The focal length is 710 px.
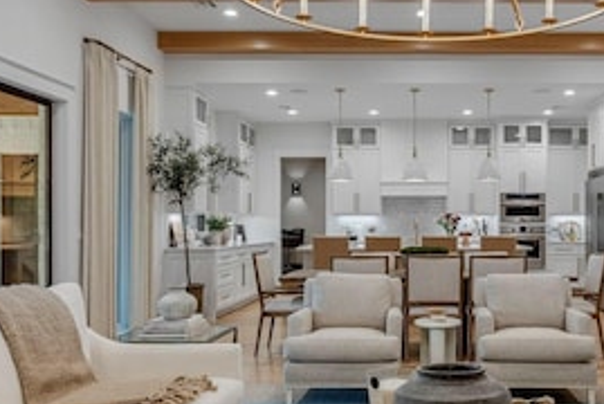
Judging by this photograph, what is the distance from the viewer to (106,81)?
6591 millimetres

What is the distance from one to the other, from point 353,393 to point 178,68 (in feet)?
15.9

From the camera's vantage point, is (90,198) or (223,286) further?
(223,286)

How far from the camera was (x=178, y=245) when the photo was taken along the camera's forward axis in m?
8.27

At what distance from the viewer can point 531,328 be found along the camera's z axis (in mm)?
4556

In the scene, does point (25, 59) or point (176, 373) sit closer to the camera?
point (176, 373)

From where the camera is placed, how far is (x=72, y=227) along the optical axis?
611 centimetres

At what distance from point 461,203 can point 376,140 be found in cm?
166

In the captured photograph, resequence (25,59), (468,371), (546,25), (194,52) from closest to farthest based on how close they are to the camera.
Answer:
(468,371) → (546,25) → (25,59) → (194,52)

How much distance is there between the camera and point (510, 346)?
4.31m

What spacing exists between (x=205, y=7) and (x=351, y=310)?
3.59 metres

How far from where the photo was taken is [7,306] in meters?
3.06

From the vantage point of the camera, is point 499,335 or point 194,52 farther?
point 194,52

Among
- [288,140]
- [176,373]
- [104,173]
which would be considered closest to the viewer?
[176,373]

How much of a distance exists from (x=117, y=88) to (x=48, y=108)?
3.40 ft

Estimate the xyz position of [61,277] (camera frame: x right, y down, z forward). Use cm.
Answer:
(-186, 61, 609)

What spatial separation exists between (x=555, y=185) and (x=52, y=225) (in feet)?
22.9

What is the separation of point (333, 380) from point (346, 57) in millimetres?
4576

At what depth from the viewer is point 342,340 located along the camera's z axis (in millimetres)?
4512

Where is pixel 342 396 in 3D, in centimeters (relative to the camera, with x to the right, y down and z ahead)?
(30, 136, 495)

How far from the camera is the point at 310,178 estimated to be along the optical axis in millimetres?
12980

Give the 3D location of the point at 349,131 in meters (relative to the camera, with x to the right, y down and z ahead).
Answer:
(0.79, -1.10, 11.16)

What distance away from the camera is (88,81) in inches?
249
